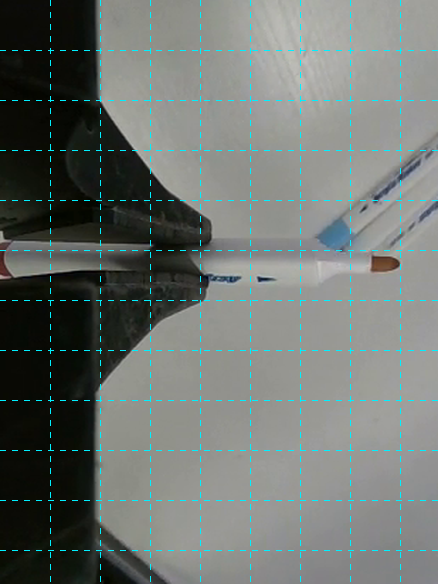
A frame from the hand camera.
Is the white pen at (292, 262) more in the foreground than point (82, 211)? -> no
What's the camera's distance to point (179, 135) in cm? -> about 28 centimetres
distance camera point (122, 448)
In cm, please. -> about 41 centimetres
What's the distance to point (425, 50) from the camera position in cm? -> about 26 centimetres
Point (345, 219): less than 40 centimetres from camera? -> yes
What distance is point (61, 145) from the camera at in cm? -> about 4 centimetres
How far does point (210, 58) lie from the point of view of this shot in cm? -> about 26 centimetres
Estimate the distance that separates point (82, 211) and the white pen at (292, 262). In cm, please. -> about 7 centimetres
